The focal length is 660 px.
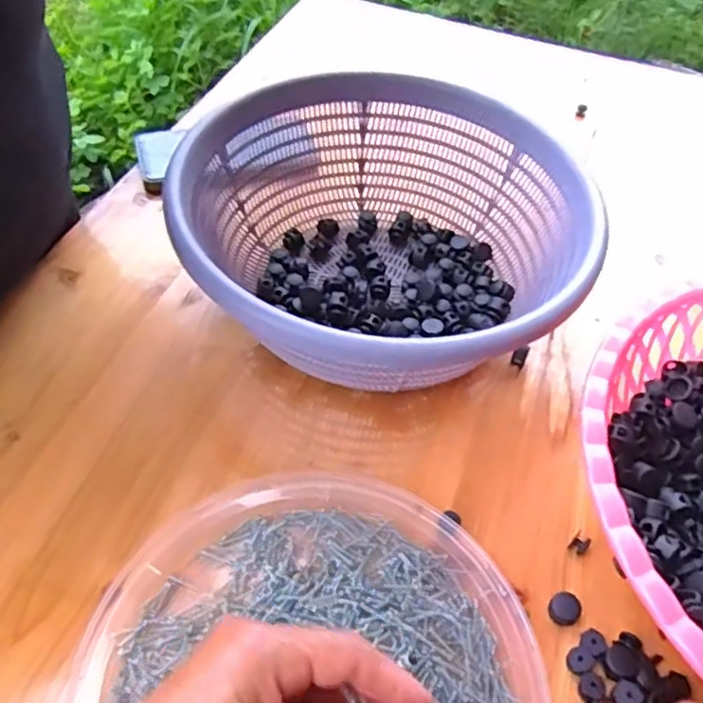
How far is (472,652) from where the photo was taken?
0.356m

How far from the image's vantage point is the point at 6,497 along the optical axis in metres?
0.409

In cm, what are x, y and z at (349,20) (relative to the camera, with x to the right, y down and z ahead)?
(-0.3, -41.1, 82.1)

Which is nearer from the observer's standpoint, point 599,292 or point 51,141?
point 51,141

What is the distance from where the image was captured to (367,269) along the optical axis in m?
0.531

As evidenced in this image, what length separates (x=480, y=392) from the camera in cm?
48.1

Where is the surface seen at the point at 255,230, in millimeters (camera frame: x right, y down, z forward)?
(-79, -99, 543)

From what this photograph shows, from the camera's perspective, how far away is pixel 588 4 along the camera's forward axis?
88.61 inches

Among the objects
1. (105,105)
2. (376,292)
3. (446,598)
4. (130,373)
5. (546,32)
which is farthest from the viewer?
(546,32)

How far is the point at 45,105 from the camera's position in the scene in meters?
0.456

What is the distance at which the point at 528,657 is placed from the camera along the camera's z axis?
0.354m

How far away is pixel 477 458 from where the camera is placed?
0.447 meters

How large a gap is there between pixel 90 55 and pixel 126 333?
1.968 m

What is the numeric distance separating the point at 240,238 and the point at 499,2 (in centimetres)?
213.8

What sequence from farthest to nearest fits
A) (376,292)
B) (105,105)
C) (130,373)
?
(105,105) → (376,292) → (130,373)

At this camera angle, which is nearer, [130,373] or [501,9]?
[130,373]

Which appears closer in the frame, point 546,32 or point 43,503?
point 43,503

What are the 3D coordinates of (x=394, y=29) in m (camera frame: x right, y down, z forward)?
(0.054, -0.400, 0.823)

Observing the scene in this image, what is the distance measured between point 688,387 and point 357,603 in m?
0.238

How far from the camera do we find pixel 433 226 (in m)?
0.564

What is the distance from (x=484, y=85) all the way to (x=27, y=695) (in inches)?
27.80

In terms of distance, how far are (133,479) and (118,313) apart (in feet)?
0.467

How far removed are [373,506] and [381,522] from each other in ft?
0.038
